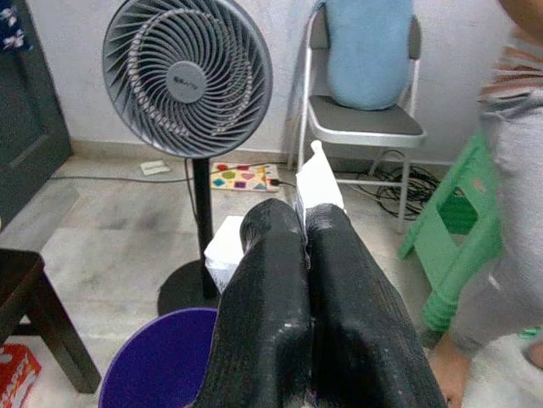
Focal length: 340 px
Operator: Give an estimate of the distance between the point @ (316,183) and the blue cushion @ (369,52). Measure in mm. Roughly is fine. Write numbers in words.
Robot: One thousand one hundred seventy-nine millimetres
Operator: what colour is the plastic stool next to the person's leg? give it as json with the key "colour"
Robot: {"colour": "green"}
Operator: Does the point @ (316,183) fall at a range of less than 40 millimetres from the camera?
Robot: No
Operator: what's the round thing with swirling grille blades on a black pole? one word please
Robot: fan
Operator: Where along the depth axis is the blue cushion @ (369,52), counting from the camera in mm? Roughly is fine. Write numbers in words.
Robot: One thousand one hundred twenty-three millimetres
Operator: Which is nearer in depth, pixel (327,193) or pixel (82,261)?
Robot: Pixel (327,193)
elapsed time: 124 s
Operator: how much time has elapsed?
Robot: 124 seconds have elapsed.
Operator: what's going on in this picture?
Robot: a black gripper holds something white in a room with a standing fan, a folding chair, a green plastic stool and a person standing on the right.
